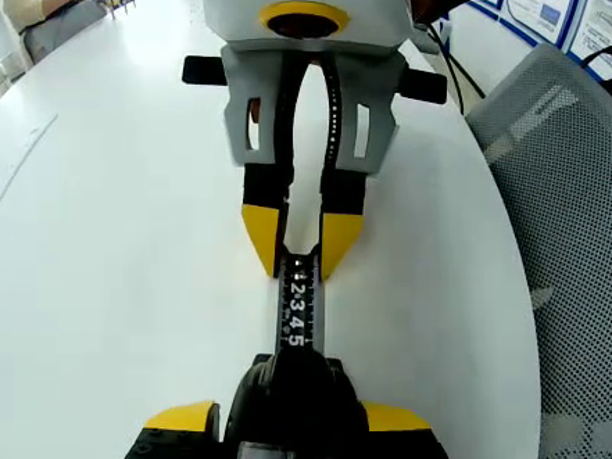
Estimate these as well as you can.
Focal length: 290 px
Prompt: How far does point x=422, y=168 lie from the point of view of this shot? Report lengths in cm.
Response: 25.3 centimetres

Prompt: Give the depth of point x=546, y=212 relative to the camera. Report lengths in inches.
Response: 8.7 inches

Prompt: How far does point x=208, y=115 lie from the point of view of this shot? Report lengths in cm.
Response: 28.2 centimetres

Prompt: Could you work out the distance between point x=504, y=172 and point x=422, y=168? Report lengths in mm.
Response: 124 millimetres

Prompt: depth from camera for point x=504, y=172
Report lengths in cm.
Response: 27.8 centimetres

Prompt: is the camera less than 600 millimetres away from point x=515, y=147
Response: Yes

